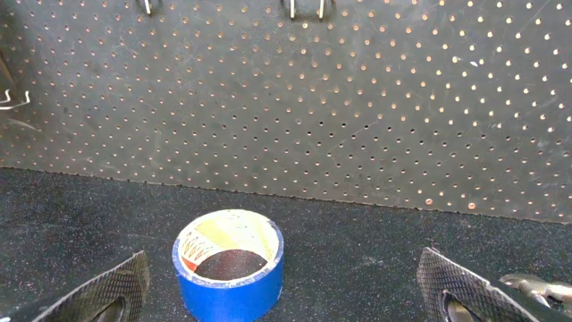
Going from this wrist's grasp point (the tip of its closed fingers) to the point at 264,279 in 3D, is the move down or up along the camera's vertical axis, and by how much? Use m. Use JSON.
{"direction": "down", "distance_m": 0.056}

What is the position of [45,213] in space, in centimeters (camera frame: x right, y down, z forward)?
(-27.7, 5.7, 33.6)

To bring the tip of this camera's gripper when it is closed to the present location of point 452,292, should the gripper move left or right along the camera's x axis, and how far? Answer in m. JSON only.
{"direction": "right", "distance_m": 0.046}

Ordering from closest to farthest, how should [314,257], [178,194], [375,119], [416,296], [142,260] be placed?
[142,260] → [416,296] → [314,257] → [375,119] → [178,194]

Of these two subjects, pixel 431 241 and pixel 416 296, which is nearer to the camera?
pixel 416 296

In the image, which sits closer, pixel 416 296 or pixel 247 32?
pixel 416 296

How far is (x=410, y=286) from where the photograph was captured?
0.261 metres

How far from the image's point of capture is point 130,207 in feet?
1.147

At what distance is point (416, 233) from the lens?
319mm

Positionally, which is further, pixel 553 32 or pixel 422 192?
pixel 422 192

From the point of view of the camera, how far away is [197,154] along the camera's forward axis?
382 mm

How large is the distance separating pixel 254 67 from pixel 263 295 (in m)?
0.229

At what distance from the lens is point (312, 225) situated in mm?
327

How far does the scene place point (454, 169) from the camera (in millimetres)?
335

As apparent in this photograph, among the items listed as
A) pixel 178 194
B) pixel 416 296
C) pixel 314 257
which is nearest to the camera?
pixel 416 296

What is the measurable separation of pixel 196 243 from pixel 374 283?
16.5 cm

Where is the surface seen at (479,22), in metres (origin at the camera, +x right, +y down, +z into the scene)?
(0.182, -0.131, 0.270)

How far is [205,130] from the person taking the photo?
36.6 centimetres

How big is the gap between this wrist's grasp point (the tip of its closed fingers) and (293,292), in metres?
0.175

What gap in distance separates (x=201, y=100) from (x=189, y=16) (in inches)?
3.56

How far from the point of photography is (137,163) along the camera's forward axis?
1.324 ft

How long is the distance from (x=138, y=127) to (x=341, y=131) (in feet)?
0.854

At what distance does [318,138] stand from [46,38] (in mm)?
343

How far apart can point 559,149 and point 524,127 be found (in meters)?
0.048

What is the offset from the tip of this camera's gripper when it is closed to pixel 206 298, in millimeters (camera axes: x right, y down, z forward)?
(-57, 66, 111)

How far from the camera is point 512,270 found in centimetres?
27.9

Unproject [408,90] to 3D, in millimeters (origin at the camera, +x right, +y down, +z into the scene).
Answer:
(130, -76, 305)
